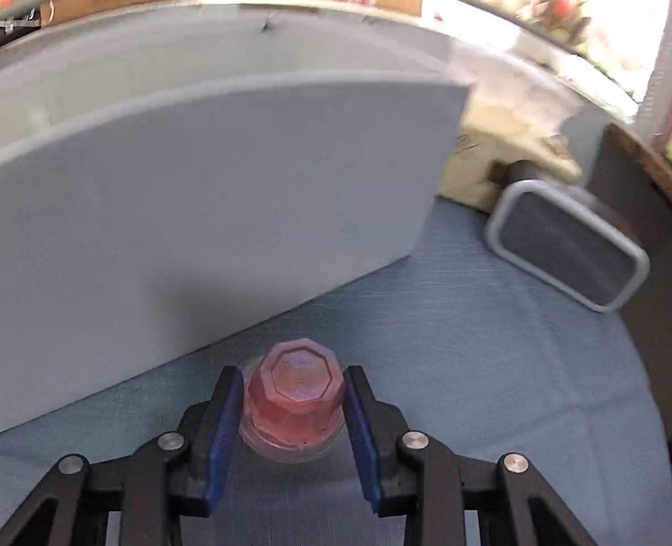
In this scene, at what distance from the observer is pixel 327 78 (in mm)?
98

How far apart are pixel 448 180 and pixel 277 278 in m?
0.185

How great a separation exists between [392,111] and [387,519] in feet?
0.559

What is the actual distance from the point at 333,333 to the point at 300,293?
0.090 ft

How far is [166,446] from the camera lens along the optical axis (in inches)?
2.72

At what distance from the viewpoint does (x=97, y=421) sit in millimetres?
122

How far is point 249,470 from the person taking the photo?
0.415 ft

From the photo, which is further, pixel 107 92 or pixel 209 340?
pixel 107 92

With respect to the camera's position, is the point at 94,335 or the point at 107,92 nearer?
the point at 94,335

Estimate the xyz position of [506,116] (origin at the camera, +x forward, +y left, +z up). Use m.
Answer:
(0.246, -0.148, 0.133)

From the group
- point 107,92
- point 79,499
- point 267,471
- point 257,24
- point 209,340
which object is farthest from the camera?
point 257,24

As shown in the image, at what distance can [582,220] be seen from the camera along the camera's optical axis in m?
0.197

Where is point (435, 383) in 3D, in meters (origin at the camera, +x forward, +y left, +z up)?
(0.172, -0.054, -0.058)

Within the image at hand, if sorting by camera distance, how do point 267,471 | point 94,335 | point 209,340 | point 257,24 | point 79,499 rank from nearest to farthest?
point 79,499
point 94,335
point 267,471
point 209,340
point 257,24

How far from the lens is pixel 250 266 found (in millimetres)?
139

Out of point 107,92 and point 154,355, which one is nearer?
point 154,355

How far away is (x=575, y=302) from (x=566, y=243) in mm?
59

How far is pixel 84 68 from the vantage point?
16.9 cm

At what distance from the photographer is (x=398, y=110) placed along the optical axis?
12.5cm

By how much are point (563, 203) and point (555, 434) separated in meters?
0.150

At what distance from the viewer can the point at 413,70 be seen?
164 millimetres

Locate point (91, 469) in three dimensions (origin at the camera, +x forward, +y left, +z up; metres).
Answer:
(0.060, 0.060, -0.050)

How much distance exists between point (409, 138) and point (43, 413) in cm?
21.8
